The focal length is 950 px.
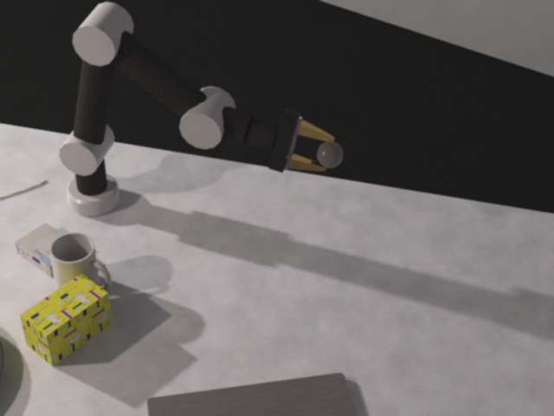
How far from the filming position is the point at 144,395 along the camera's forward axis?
1.45 m

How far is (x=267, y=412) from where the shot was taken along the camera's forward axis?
4.644 feet

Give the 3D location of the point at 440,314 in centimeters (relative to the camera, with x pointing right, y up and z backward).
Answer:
(27.4, -17.8, -158.9)

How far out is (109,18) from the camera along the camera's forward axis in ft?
4.90

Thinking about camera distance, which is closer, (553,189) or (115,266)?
(115,266)

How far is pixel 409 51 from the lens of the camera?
3.64 metres

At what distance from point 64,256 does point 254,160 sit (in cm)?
156.0

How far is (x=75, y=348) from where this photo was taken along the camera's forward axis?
4.939 ft

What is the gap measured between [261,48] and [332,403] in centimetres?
237.4

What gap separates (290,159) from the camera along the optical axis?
155.2 centimetres

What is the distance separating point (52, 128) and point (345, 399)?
6.718 ft

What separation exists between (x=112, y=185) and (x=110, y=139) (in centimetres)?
10.1

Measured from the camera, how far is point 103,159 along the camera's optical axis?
170.5cm

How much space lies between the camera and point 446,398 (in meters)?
1.46

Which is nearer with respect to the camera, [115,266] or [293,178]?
[115,266]

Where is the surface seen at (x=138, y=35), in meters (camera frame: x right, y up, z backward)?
(-0.537, 0.664, -3.663)

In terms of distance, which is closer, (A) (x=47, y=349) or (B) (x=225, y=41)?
(A) (x=47, y=349)
